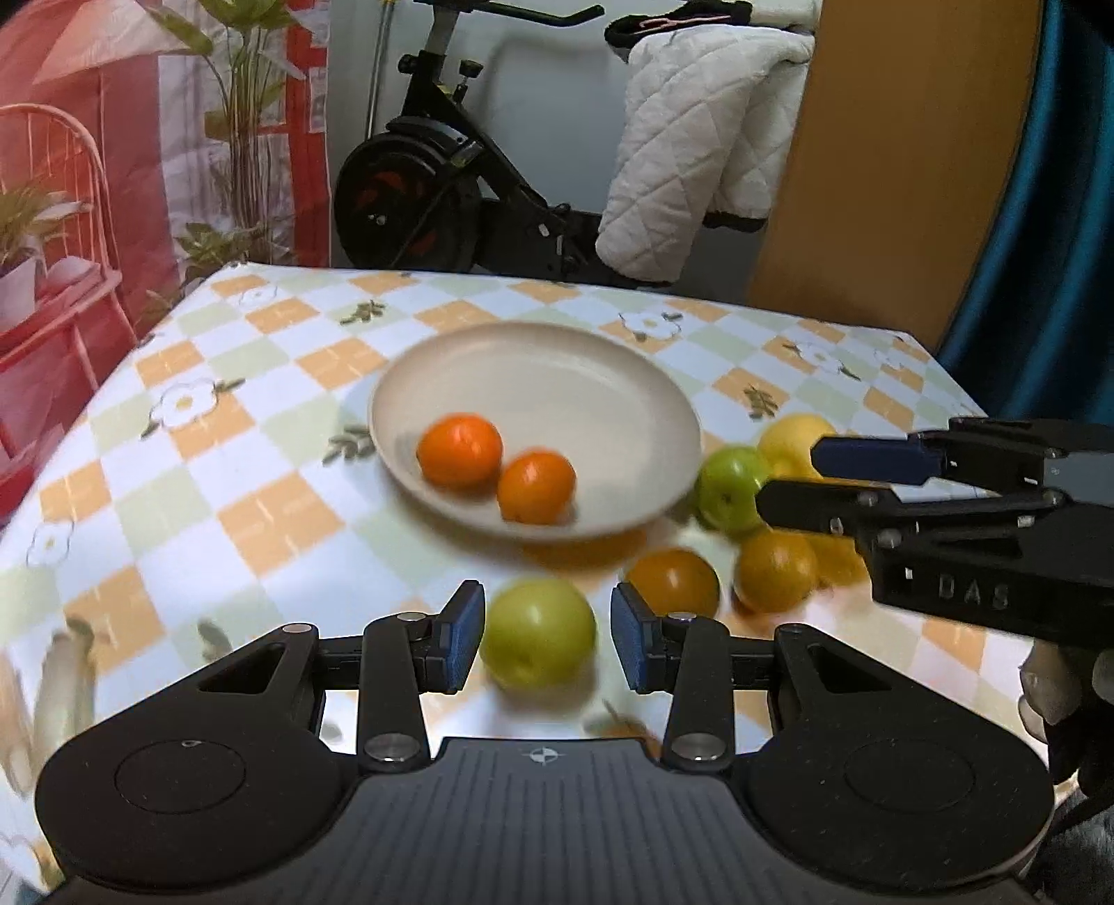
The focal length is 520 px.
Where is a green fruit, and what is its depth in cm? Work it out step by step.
Position in the image: (540, 641)
Endpoints: (538, 578), (538, 691)
Size in the image = 691 - 578 = 113 px
Physical size ≈ 4.3 cm
Distance = focal length · physical size / size in the image = 520 · 4.3 / 113 = 19.8 cm
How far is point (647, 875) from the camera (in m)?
0.038
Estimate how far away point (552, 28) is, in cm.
97.3
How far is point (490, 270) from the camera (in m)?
1.225
